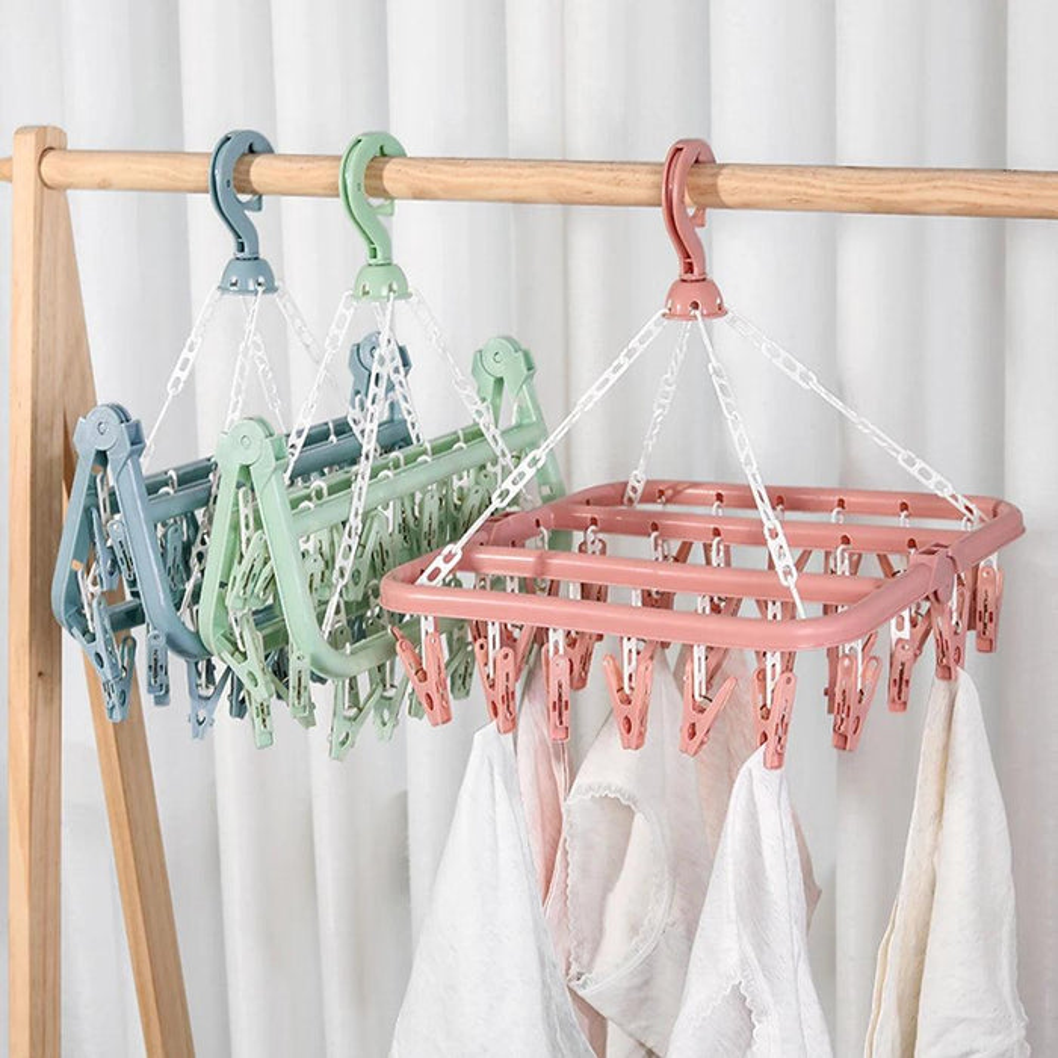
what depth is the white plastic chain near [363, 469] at 194.9 cm
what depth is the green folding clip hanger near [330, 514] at 193.1 cm
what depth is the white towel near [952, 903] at 189.2 cm
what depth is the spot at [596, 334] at 226.1 cm
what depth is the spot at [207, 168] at 205.1 cm
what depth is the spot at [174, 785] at 260.9 cm
